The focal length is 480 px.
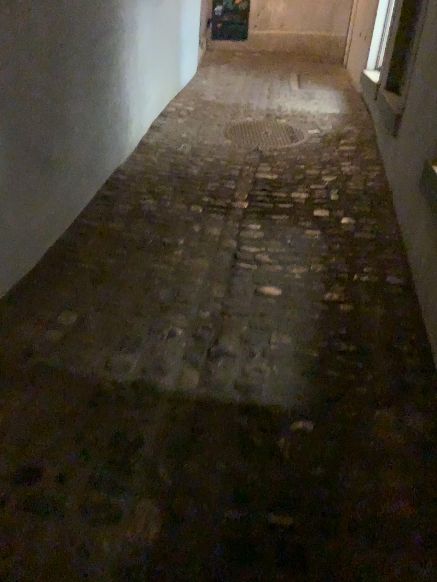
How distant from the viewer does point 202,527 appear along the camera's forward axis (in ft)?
3.99

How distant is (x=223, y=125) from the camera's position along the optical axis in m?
4.25

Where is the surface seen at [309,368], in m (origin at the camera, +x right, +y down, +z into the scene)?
(0.32, 0.29, 1.68)

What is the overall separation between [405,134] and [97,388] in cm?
217

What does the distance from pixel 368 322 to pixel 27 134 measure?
5.10 ft

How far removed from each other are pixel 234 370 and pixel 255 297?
1.46ft

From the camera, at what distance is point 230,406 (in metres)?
1.54

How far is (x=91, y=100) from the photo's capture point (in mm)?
2604

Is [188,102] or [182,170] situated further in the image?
[188,102]

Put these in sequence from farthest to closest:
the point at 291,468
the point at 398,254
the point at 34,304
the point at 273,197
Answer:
the point at 273,197
the point at 398,254
the point at 34,304
the point at 291,468

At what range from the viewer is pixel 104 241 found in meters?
2.36

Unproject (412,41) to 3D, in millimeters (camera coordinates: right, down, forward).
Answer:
(1133, -1422, 2805)

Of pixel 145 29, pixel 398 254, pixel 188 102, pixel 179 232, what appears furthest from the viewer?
pixel 188 102

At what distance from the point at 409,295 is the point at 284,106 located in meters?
3.44

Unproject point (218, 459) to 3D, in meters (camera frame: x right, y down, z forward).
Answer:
(0.00, 0.49, 1.36)

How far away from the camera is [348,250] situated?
239cm

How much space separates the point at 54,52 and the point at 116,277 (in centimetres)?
104

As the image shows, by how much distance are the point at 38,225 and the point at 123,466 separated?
121 centimetres

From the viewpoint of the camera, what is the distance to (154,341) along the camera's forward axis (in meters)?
1.78

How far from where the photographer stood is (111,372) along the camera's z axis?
1.63 m

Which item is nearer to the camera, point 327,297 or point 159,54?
point 327,297

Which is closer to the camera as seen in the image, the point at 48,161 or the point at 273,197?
the point at 48,161

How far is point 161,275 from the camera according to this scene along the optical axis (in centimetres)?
214
